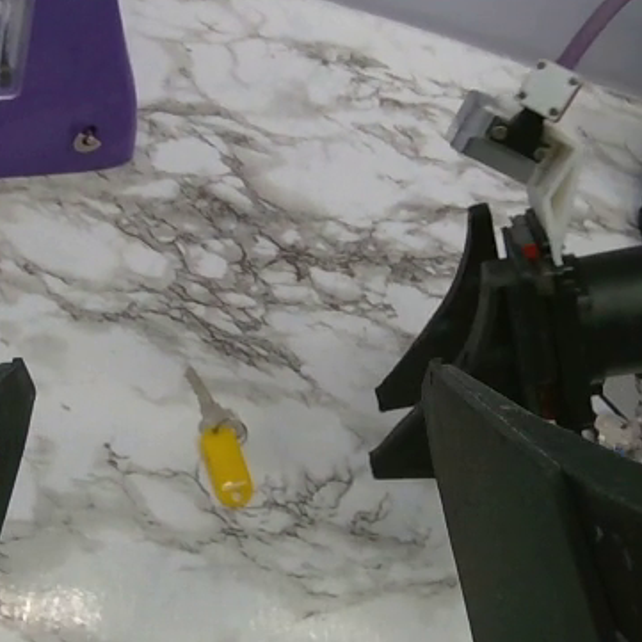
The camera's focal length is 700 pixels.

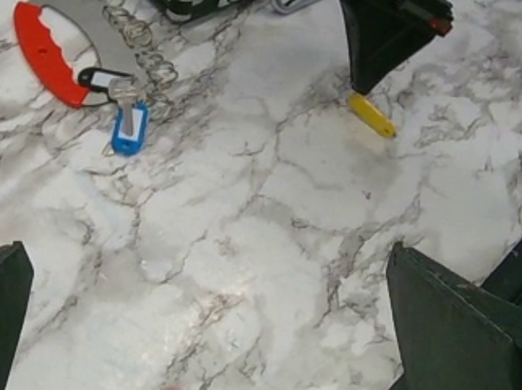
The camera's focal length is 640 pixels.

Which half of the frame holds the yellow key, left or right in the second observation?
right
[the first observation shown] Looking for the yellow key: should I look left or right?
left
